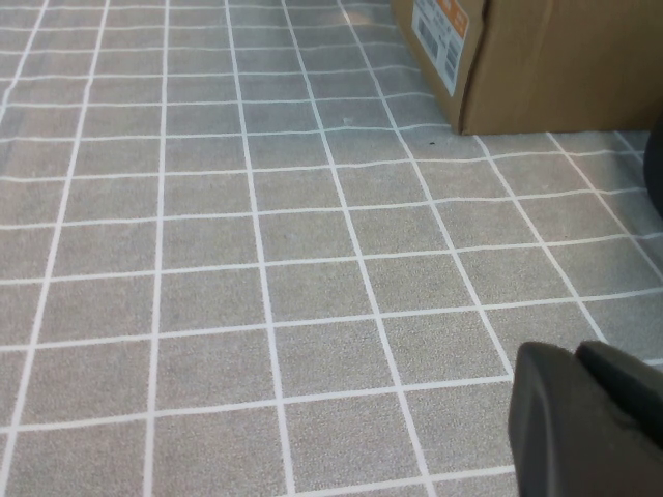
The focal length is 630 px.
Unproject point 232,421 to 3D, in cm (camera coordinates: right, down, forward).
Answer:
(-3.7, 6.1, 24.0)

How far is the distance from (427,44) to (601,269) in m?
0.209

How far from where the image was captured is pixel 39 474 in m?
0.221

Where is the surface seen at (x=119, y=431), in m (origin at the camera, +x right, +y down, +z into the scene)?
(-0.078, 0.063, 0.235)

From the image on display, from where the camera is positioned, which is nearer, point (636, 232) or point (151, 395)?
point (151, 395)

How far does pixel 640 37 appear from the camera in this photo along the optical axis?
0.370 m

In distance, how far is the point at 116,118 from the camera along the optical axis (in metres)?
0.393

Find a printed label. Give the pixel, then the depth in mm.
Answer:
[447, 35], 400 mm

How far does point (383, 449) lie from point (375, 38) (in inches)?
14.31

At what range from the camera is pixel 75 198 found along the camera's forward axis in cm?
33.4

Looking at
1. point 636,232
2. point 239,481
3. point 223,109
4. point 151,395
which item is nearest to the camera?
point 239,481

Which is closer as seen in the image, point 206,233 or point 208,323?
point 208,323

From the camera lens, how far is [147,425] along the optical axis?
0.780 feet

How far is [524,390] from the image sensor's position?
0.101 meters

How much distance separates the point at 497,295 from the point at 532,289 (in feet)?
0.062

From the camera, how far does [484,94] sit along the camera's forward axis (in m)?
0.383

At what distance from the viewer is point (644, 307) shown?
29.7cm

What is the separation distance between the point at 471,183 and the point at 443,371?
0.457 ft
